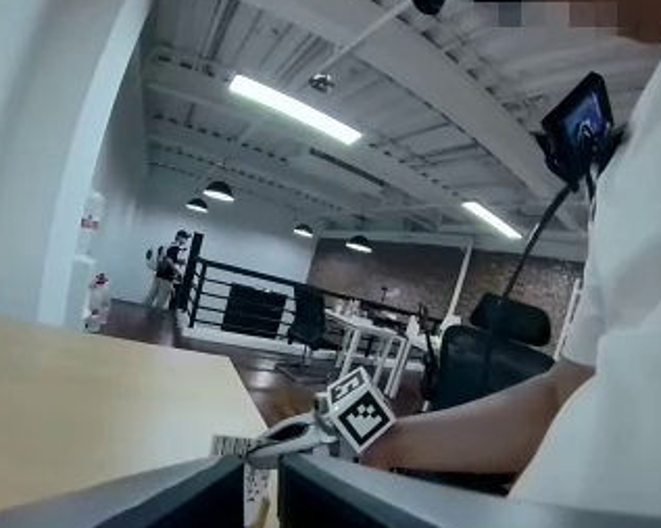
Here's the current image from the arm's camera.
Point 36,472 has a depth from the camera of 0.27 meters.
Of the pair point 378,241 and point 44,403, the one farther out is point 378,241.
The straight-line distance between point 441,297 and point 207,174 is 3.83 meters.
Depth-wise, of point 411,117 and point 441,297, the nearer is point 411,117.
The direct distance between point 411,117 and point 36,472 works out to 3.74 meters.
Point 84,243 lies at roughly 1.68 meters from the camera.
